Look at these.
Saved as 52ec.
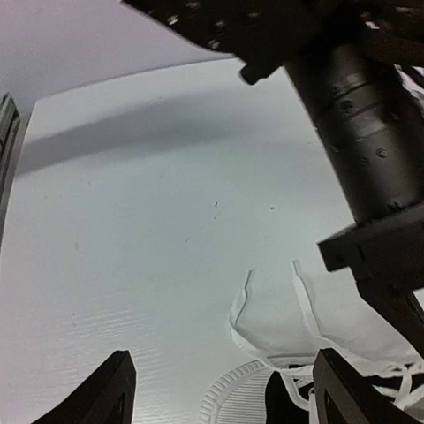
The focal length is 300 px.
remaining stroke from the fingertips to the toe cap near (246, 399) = 56 mm
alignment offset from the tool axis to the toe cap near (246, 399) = right: 16 mm, down: 127 mm
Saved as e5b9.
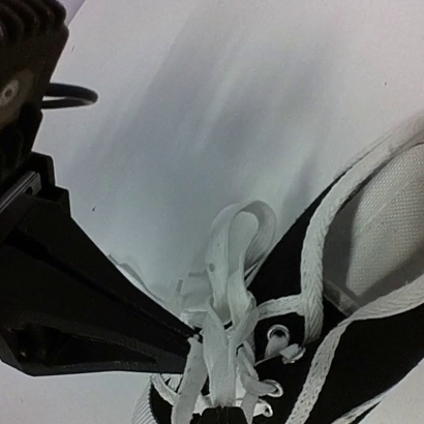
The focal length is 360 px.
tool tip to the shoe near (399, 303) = 60 mm
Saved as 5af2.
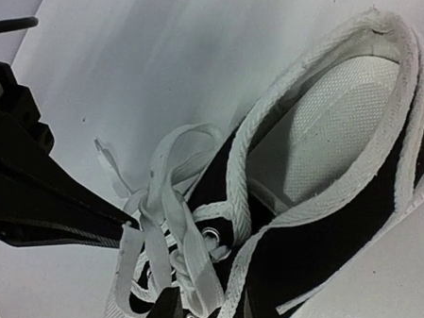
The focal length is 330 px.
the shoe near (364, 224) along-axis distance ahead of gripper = 10 mm
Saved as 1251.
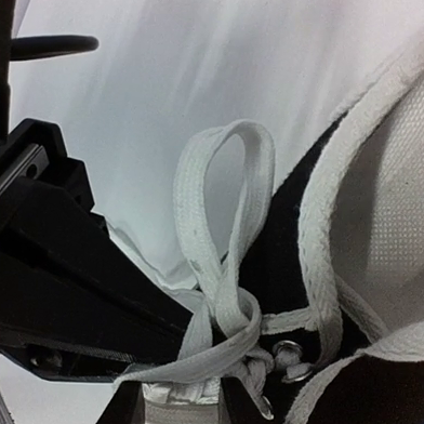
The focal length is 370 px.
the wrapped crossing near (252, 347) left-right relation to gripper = right
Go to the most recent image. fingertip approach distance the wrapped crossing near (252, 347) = 5 mm
